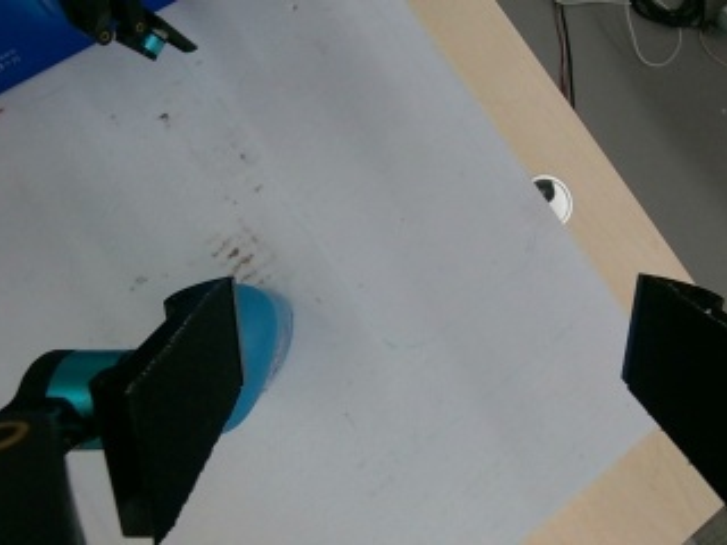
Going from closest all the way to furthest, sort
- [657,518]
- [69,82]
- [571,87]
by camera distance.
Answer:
1. [69,82]
2. [657,518]
3. [571,87]

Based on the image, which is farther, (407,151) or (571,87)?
(571,87)

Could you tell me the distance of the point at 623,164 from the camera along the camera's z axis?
122.1 centimetres

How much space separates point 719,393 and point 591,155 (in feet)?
1.57

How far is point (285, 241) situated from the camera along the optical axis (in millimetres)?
440

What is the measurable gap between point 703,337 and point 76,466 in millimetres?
464

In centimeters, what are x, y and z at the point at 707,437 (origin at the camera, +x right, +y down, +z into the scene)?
(5.6, 2.7, 7.8)

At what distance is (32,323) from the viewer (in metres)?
0.42

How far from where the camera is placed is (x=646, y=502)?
1.552 feet

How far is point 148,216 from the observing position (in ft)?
1.41

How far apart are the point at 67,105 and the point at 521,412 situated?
484 millimetres

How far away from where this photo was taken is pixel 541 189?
487mm

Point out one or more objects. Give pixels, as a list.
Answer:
- bottle (251, 350)

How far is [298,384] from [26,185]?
0.937 feet

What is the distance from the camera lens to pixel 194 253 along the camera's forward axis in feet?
1.42

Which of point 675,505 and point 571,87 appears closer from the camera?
point 675,505

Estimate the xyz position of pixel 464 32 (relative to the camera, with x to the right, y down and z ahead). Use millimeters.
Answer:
(102, -242, 492)

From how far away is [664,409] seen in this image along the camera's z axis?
0.292ft
